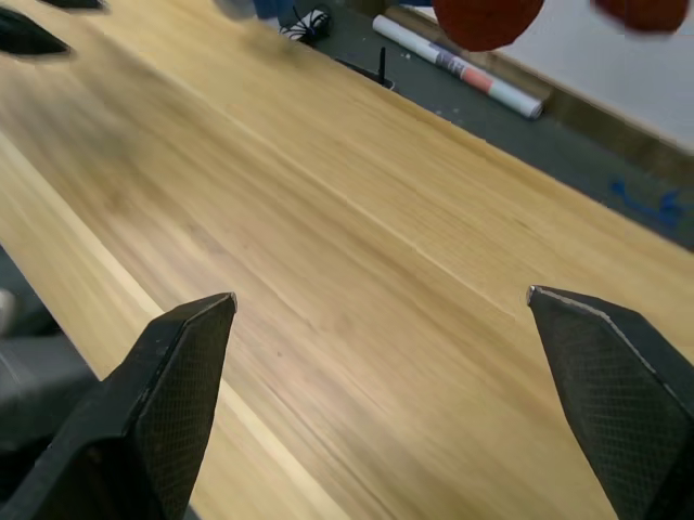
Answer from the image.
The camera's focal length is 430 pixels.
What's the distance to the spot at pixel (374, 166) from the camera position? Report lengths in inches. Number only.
12.8

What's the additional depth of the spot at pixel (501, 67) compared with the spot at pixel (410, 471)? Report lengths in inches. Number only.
37.7

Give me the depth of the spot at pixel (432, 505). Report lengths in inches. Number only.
8.6

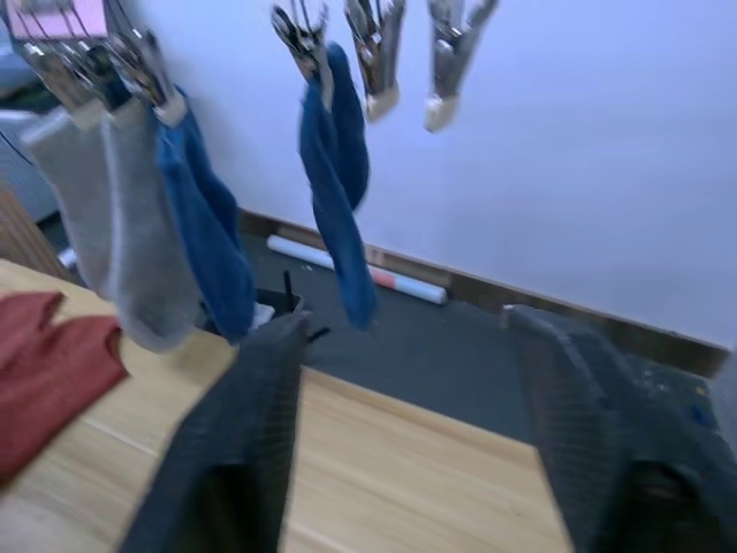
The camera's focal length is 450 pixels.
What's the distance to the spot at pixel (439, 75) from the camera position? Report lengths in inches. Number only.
9.0

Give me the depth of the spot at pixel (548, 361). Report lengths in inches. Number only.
3.1

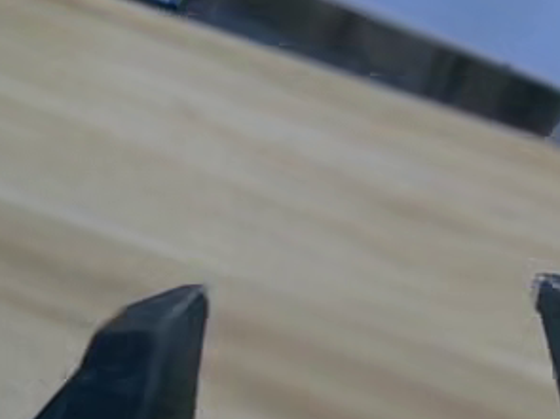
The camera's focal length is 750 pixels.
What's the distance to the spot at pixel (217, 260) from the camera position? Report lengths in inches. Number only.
9.6

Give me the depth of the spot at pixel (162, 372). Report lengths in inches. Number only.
2.9

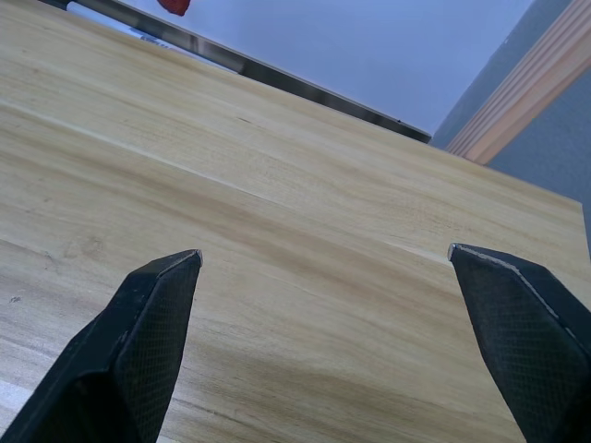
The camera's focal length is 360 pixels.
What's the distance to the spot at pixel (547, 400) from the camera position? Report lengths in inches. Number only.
2.5

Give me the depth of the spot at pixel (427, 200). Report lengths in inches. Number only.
10.9

